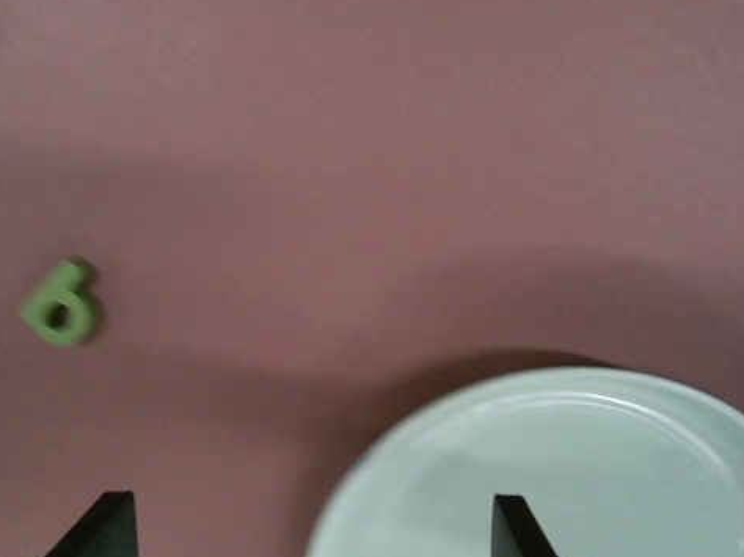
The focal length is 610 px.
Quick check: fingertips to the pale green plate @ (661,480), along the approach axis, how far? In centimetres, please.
7.4 cm

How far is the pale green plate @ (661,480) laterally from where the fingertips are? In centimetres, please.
13.3 cm right

